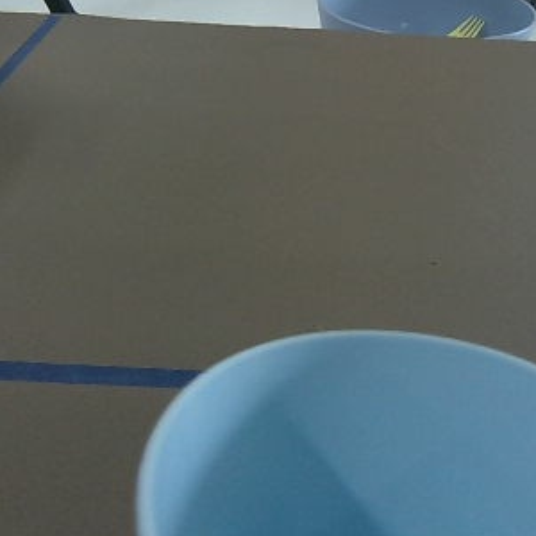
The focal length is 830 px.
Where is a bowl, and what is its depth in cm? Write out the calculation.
Location: (426, 6)
Edges: (318, 0), (532, 10)
Size in pixels = √((532 - 318)² + (10 - 0)²) = 214 px
Actual size ≈ 19.6 cm
Distance from the camera = focal length × actual size / size in pixels = 830 × 19.6 / 214 = 76.0 cm
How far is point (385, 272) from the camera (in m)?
0.37
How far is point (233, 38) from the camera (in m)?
0.62
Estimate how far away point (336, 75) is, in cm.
56.9
